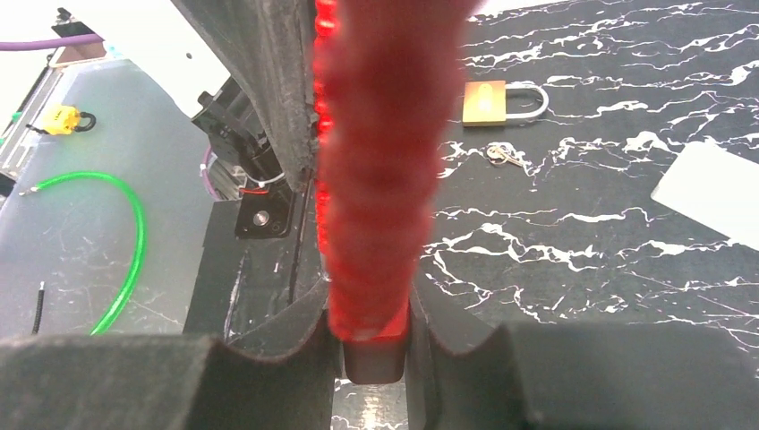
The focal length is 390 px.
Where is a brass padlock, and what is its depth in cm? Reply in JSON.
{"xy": [501, 101], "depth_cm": 46.5}
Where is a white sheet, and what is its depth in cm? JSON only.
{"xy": [707, 188], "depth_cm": 35.9}
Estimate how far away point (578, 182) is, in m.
0.41
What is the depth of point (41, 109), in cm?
68.8
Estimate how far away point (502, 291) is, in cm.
37.7
